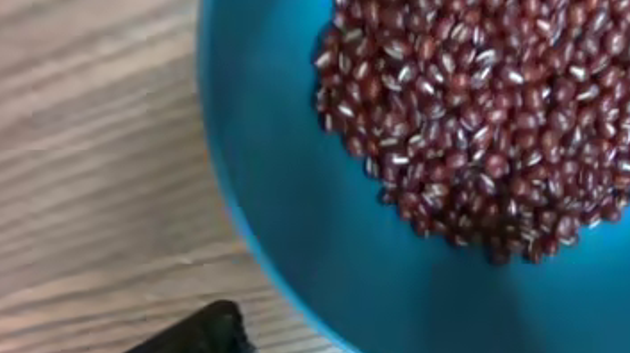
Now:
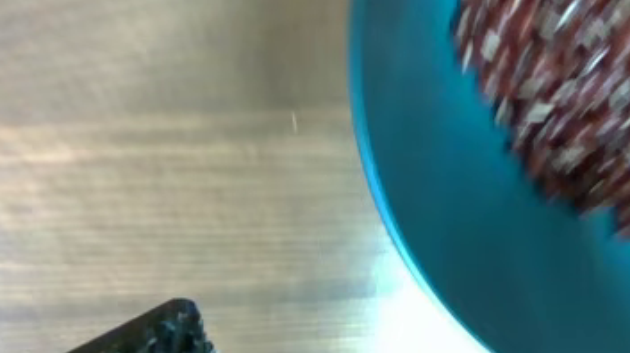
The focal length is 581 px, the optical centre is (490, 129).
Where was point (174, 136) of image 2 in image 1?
[75, 298]
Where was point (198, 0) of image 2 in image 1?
[88, 173]
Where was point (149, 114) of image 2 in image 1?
[49, 283]
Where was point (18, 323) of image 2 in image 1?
out of view
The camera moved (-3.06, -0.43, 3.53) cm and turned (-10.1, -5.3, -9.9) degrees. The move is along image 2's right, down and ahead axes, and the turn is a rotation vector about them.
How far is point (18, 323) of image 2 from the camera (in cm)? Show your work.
Match in image 1: out of view, so can't triangulate
Depth by eye ~ 22.6 cm
